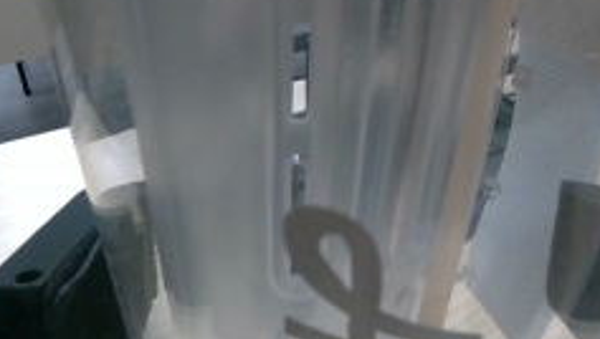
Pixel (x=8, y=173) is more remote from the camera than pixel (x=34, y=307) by 0.305 m.
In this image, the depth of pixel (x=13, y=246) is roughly 0.306 m.
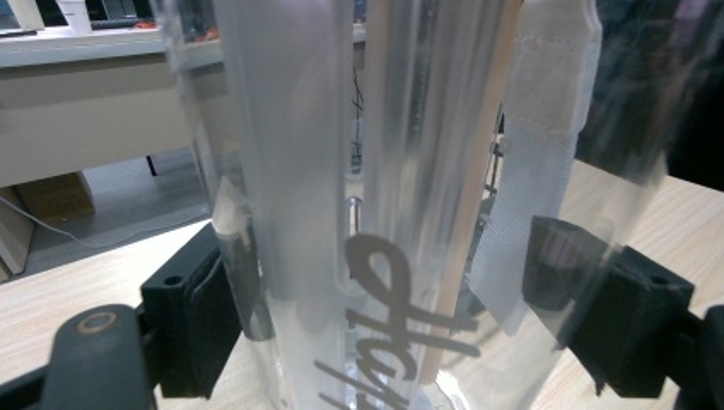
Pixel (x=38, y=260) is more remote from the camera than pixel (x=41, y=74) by 0.211 m.
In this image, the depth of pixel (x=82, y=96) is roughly 1.208 m.
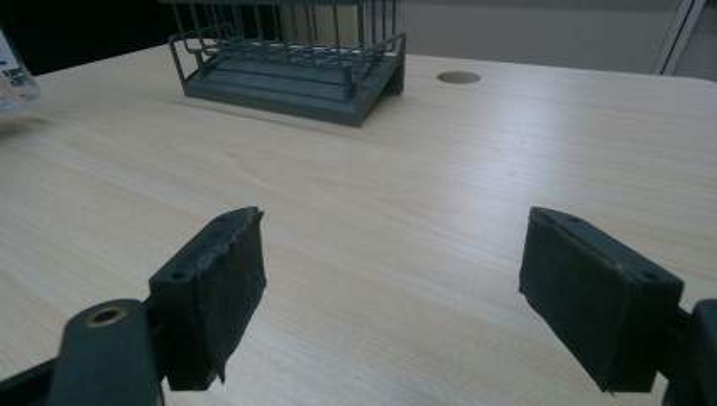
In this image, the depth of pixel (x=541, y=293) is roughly 0.091 m.
